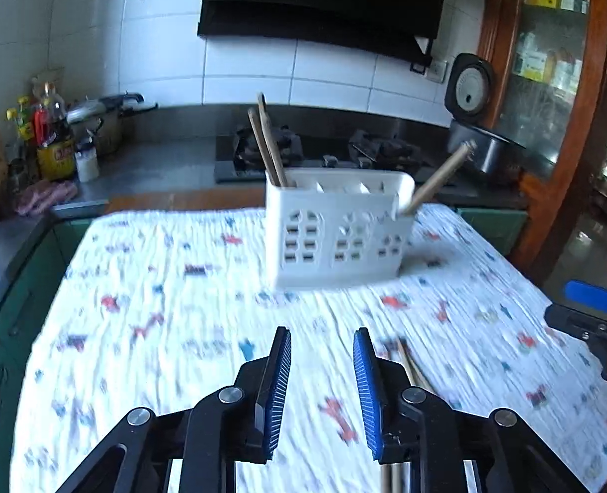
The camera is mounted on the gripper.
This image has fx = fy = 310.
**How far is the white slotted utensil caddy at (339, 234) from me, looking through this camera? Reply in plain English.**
Roughly 359 mm.

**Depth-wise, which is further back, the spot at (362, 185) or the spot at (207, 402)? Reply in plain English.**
My answer is the spot at (362, 185).

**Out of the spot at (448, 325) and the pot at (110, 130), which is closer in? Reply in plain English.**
The spot at (448, 325) is closer to the camera.

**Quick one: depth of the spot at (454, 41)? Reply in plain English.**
Approximately 1028 mm.

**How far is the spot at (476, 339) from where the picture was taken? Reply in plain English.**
Depth: 341 mm.

